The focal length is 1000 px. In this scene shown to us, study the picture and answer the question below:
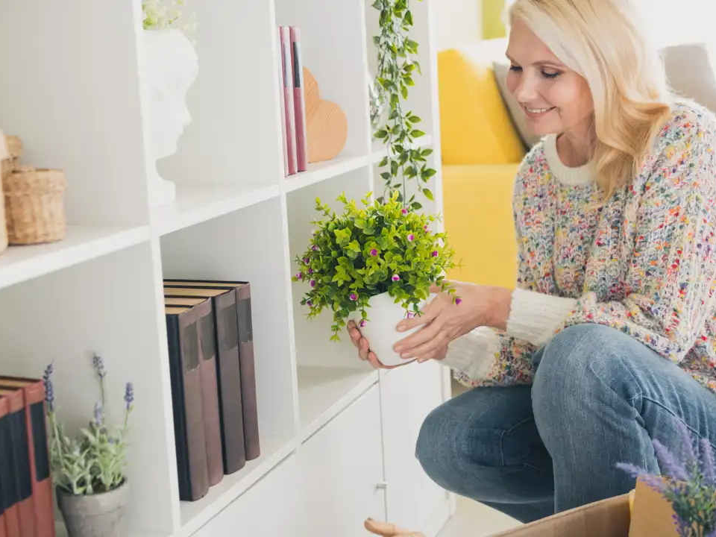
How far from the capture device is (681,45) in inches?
161

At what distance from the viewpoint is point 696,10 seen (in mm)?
5207

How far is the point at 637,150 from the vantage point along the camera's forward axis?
1476mm

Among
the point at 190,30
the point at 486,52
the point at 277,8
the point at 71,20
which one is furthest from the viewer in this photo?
the point at 486,52

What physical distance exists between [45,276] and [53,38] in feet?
0.85

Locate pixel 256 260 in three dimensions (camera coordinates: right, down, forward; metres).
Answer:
(-0.15, -0.01, 1.43)

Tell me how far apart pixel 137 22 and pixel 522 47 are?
2.26 ft

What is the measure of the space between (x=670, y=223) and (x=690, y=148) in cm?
12

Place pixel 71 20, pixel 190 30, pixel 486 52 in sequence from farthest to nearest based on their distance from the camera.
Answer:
pixel 486 52
pixel 190 30
pixel 71 20

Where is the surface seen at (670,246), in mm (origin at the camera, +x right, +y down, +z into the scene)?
(438, -31, 1397)

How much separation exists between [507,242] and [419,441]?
1.25 metres

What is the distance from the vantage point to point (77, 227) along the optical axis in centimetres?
109

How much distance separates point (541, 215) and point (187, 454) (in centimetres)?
74

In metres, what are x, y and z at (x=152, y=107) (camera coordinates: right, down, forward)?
(-0.26, -0.20, 1.26)

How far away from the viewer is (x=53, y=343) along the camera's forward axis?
3.65ft

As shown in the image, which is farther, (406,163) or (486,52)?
(486,52)

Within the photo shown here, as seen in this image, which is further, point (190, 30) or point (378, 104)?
point (378, 104)

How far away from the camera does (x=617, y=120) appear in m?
1.50

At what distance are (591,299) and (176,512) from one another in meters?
0.67

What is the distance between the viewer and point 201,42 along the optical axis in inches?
55.7

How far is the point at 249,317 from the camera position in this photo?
4.47 feet

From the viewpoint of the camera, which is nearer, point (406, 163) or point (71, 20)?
point (71, 20)

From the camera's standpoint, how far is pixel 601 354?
4.37 feet
